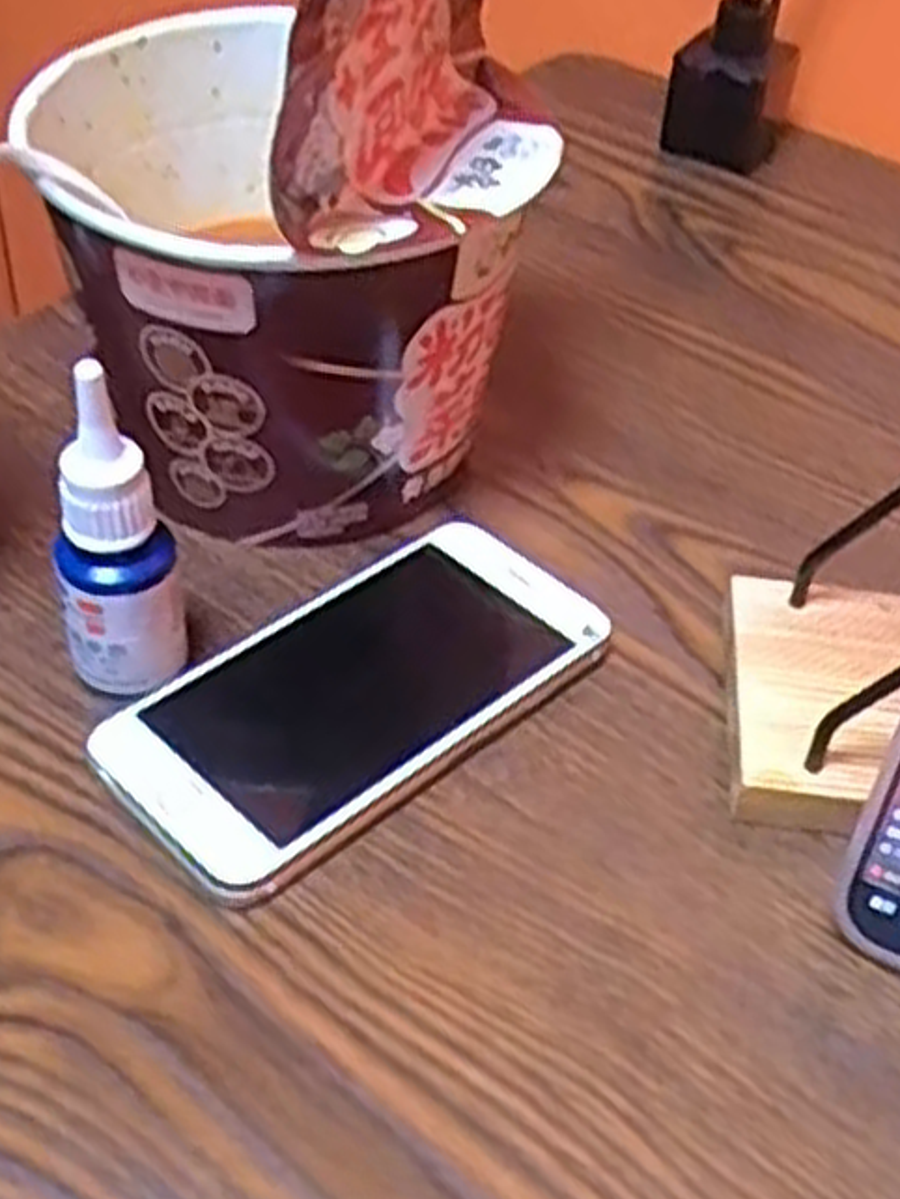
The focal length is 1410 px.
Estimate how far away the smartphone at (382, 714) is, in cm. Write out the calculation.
Edges: (150, 834), (535, 562)
True span parallel to the image plane ≈ 12.5 cm
Span in the image = sqrt((535 - 150)^2 + (834 - 562)^2) = 471 px
Depth = focal length * true span / span in the image = 1410 * 12.5 / 471 = 37.4 cm
